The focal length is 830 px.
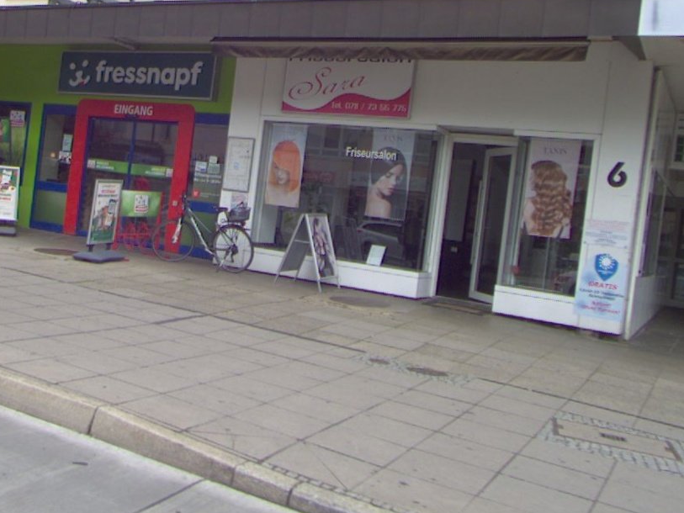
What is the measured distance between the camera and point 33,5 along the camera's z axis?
12265mm

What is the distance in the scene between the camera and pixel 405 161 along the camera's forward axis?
1203 cm

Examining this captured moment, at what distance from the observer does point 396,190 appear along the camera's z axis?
12065 mm

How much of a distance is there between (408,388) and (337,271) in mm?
5327

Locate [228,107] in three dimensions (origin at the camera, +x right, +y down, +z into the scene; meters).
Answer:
(-1.85, -2.34, 13.38)

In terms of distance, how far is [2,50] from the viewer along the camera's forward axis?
1532cm

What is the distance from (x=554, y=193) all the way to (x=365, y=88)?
2.86m

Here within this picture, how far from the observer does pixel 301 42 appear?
11.0 meters

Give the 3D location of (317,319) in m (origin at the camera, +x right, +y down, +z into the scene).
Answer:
(-0.29, 0.67, 9.28)

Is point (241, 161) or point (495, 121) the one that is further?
point (241, 161)

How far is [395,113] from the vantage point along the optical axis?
39.1ft

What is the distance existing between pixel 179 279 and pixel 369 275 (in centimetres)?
277

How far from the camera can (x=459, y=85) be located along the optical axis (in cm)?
1167

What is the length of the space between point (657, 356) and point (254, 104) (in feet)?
20.9

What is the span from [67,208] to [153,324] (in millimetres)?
7700

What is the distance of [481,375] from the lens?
25.8 ft

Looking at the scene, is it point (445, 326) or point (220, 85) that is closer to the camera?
point (445, 326)

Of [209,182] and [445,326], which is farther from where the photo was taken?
[209,182]

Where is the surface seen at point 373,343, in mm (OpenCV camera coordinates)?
(276, 833, 8559)

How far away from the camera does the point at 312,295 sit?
36.1 feet

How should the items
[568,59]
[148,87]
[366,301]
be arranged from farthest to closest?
[148,87], [366,301], [568,59]

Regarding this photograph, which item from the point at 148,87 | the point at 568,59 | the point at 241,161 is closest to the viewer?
the point at 568,59

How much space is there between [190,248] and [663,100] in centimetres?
668
